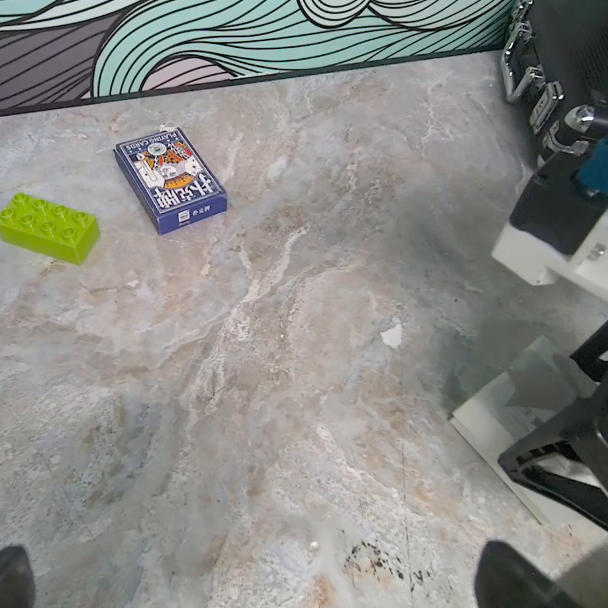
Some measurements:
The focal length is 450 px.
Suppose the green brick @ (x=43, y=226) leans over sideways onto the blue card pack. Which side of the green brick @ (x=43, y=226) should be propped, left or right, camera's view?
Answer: right
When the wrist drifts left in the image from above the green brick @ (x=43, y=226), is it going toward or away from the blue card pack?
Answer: away from
